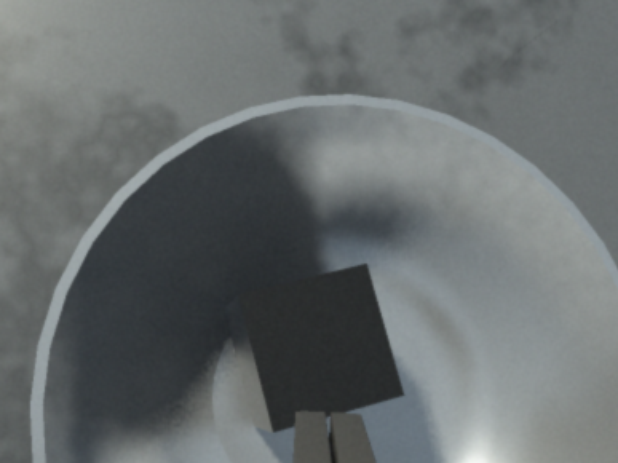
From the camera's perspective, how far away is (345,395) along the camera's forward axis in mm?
208

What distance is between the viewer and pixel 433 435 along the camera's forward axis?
25.1 cm

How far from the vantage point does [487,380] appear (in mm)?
251

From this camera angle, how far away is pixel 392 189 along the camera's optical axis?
243mm

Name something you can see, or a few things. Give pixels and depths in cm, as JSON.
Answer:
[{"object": "cube", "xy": [312, 347], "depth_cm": 20.9}, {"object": "bowl", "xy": [473, 337], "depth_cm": 25.4}]

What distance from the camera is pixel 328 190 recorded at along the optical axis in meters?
0.243

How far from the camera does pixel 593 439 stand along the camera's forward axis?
0.751ft

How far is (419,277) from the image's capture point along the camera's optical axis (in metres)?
0.256

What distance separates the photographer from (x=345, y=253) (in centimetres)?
25.5

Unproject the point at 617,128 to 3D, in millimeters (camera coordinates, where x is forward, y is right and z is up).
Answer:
(293, 115, 38)
